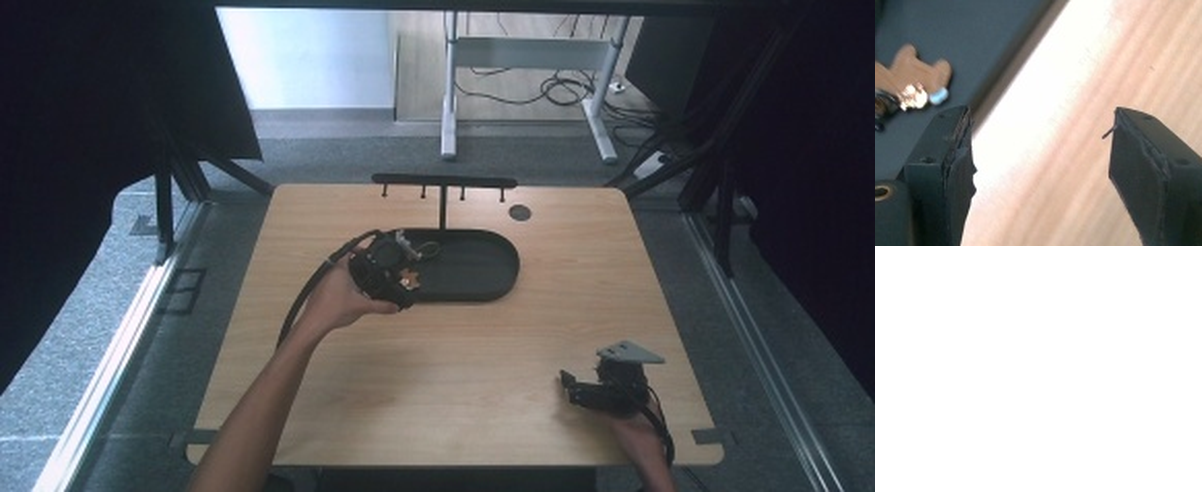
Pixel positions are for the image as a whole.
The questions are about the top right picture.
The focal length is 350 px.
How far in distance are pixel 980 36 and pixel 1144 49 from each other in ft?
0.337

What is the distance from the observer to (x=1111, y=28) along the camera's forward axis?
0.223 metres

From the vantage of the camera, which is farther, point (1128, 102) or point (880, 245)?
point (1128, 102)

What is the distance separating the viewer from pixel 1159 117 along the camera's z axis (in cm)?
21.3

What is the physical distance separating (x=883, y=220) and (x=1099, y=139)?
16.0 centimetres

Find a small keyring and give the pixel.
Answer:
[878,79]

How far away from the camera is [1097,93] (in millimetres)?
216

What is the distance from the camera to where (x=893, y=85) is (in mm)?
217

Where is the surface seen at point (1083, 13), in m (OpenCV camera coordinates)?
(0.028, -0.068, 0.226)

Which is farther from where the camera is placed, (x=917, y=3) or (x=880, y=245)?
(x=917, y=3)

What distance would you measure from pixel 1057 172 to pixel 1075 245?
4.3cm

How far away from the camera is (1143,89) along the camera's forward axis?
8.50 inches

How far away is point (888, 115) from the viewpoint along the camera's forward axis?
0.710 ft

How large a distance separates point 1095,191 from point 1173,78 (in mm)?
83

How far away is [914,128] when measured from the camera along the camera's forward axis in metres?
0.215

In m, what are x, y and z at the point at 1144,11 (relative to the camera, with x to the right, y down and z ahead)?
(0.066, -0.068, 0.225)

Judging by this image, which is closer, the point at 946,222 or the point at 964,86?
the point at 946,222

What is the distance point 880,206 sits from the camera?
0.229ft
